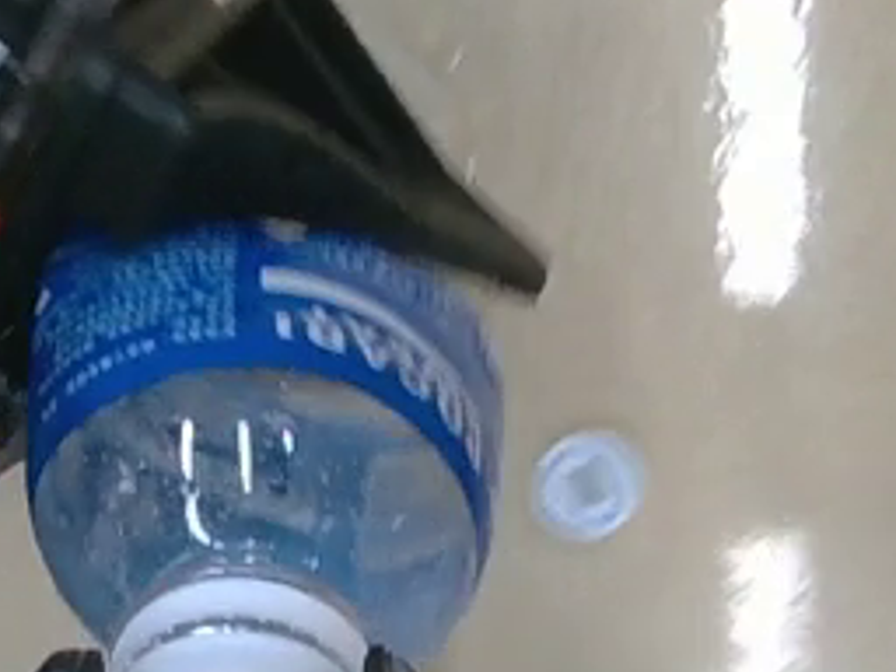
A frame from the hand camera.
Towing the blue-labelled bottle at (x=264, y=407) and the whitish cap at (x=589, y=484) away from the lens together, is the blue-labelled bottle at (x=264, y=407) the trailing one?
Yes
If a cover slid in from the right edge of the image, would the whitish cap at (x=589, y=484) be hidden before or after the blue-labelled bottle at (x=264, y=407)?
Before
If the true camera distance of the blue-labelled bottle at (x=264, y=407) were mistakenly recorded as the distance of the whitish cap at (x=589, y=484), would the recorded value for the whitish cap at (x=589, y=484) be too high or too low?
Too low
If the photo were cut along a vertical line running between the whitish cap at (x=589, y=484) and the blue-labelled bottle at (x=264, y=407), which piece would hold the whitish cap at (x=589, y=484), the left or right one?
Right
